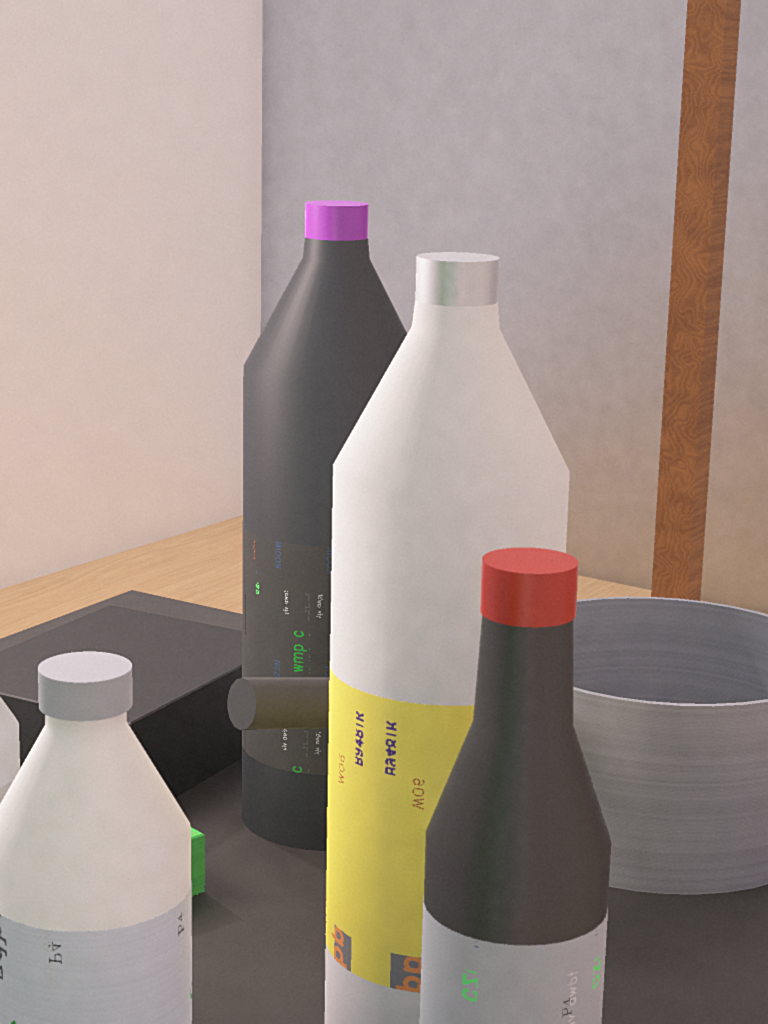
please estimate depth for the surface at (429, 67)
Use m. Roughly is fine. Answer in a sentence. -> The distance from the camera to the surface at (429, 67) is 4.6 m.
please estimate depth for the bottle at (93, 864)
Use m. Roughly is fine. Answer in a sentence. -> The distance from the camera to the bottle at (93, 864) is 0.6 m.
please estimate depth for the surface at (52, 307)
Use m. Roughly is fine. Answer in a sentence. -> The distance from the camera to the surface at (52, 307) is 4.4 m.
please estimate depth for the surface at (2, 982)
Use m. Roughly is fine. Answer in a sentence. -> The distance from the camera to the surface at (2, 982) is 0.6 m.
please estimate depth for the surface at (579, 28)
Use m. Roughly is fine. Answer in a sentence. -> The distance from the camera to the surface at (579, 28) is 4.3 m.
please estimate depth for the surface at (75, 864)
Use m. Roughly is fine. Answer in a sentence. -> The distance from the camera to the surface at (75, 864) is 0.6 m.
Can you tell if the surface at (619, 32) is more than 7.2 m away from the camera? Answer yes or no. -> No.
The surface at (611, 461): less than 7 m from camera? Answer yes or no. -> Yes.
